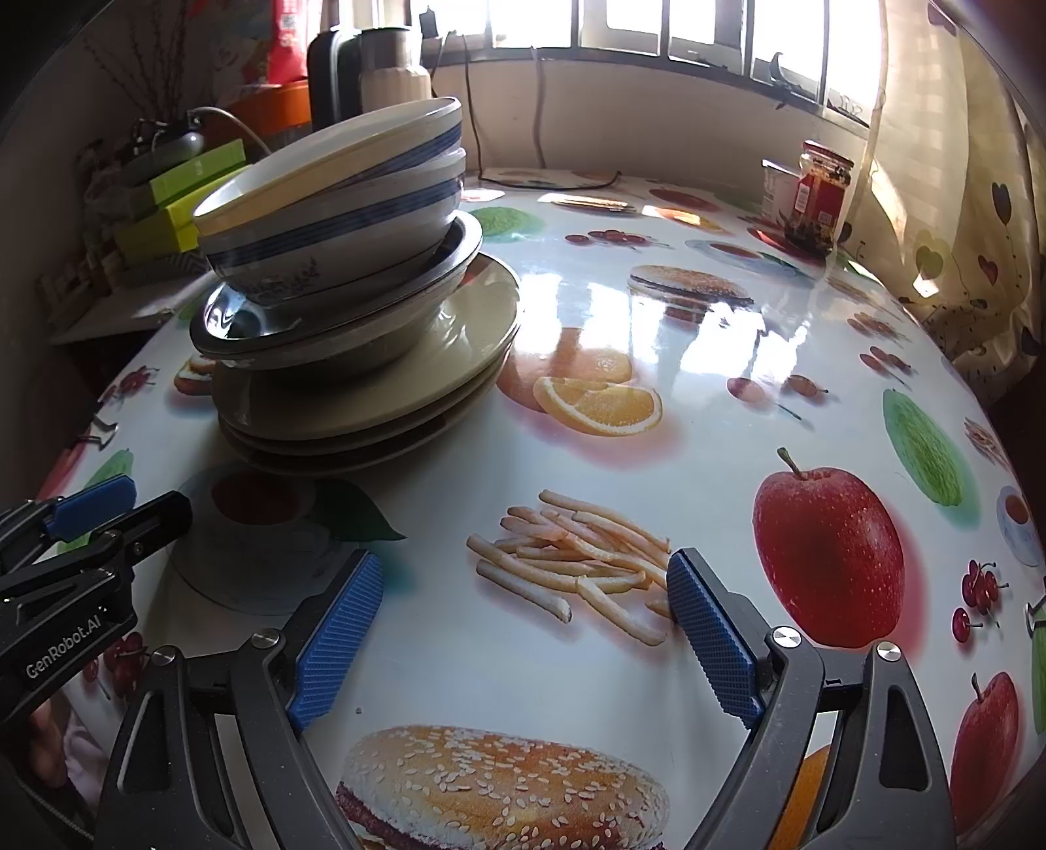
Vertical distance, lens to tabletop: 115 millimeters
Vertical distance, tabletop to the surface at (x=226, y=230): 95 millimeters
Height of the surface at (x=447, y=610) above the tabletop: 0 millimeters
